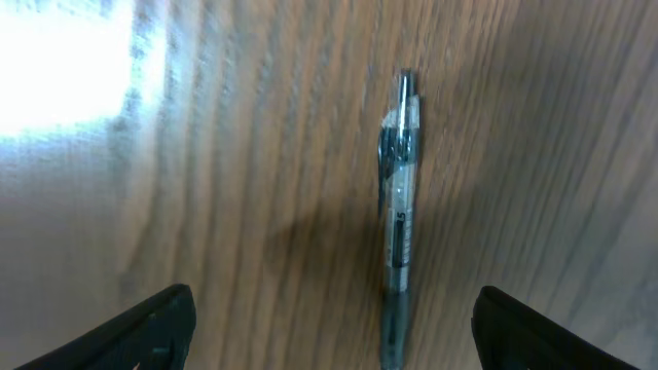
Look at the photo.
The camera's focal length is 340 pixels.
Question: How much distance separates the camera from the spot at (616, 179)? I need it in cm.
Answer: 14.8 centimetres

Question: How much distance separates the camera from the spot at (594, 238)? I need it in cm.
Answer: 15.6 centimetres

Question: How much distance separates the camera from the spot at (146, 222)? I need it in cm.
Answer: 13.0 centimetres

